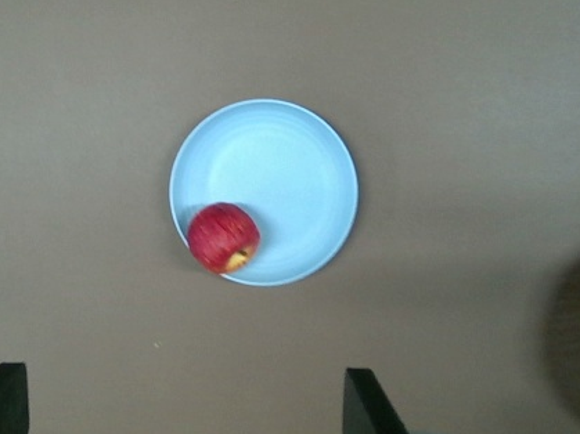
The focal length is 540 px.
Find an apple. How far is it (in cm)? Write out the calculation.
Position in the image: (223, 239)
Endpoints: (199, 211), (245, 262)
Span in pixels = √((245 - 199)² + (262 - 211)²) = 69 px
True span ≈ 7.1 cm
Distance from the camera = focal length · true span / span in pixels = 540 · 7.1 / 69 = 55.6 cm
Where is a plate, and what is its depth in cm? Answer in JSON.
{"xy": [292, 170], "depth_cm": 58.7}
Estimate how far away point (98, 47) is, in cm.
60.8
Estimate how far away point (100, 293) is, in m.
0.625
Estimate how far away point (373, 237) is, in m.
0.590
